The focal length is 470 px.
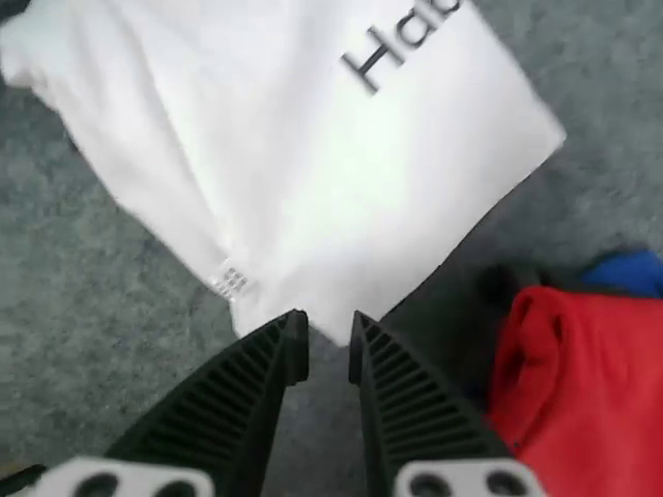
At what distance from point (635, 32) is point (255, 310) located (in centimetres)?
22.9

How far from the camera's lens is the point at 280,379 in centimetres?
11.3

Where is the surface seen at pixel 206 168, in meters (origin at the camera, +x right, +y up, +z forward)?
(-0.047, 0.030, 0.184)

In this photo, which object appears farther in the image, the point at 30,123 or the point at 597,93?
the point at 597,93

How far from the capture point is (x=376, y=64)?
19.3 cm

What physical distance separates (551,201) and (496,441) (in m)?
0.179

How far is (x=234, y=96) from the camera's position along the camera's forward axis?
0.184 meters

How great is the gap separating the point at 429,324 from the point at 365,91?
0.112 m

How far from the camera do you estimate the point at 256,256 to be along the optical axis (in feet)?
0.634

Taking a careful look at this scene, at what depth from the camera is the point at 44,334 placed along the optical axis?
0.611 feet

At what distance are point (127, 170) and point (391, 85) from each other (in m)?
0.110

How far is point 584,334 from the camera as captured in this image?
0.522 ft

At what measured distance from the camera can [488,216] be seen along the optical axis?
22.6 cm

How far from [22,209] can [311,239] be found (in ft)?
0.364

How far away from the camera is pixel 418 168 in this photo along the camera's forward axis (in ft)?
0.654

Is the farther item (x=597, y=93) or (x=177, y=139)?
(x=597, y=93)

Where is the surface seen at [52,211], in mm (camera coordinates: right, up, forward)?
(-106, 12, 182)

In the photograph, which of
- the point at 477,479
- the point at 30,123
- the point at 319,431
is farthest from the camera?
the point at 319,431

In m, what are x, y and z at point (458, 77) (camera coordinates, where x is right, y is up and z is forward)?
(0.056, 0.071, 0.201)

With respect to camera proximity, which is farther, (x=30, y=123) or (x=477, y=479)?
(x=30, y=123)

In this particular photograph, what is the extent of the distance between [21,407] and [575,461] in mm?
215

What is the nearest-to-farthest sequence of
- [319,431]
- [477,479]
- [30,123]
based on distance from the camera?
[477,479] → [30,123] → [319,431]

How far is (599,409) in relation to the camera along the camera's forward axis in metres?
0.165
